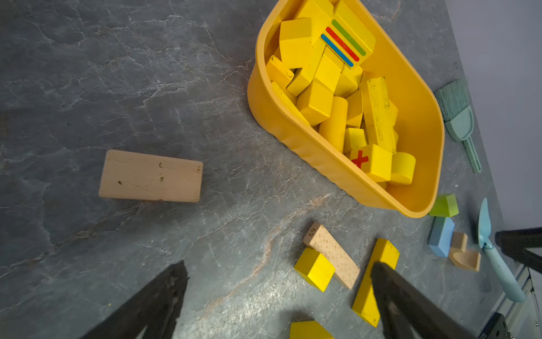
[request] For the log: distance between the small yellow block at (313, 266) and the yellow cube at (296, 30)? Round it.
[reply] 21 cm
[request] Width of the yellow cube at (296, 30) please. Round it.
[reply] 3 cm
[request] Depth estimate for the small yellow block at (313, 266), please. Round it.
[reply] 18 cm
